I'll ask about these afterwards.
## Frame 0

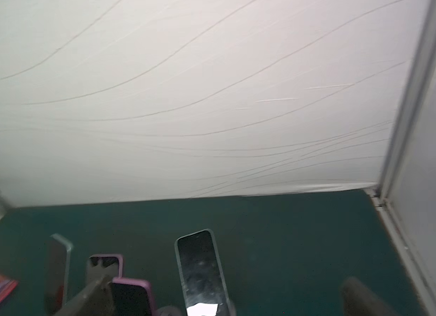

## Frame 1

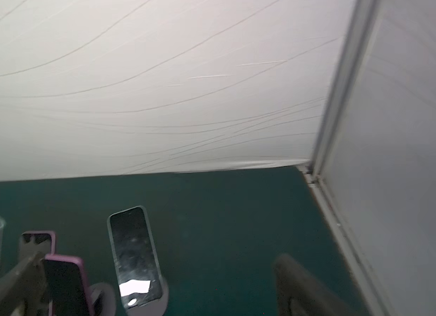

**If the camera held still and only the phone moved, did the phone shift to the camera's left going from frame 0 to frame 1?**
Yes

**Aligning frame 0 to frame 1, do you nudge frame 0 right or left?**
Left

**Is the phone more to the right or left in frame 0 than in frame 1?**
Right

